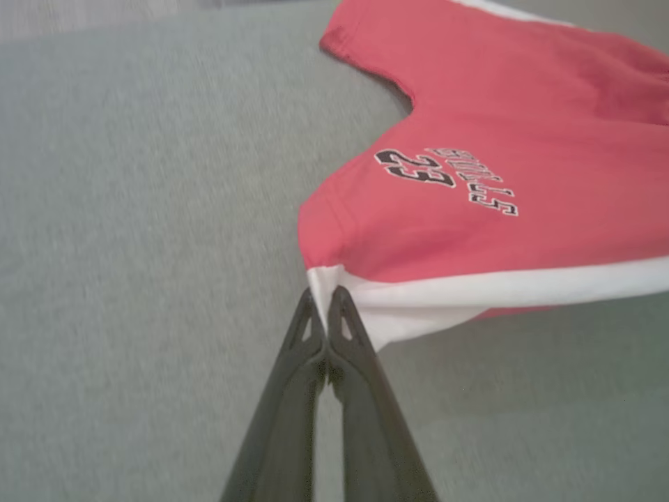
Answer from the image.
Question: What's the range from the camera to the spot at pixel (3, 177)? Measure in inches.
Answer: 7.8 inches.

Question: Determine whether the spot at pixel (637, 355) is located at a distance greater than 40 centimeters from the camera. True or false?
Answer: False.

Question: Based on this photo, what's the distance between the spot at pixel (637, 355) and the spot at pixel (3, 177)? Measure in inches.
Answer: 17.0 inches.

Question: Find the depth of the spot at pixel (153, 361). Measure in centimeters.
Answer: 17.7 centimeters.

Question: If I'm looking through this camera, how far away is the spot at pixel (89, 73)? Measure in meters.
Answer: 0.236 meters.

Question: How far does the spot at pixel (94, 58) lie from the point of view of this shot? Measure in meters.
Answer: 0.242 meters.

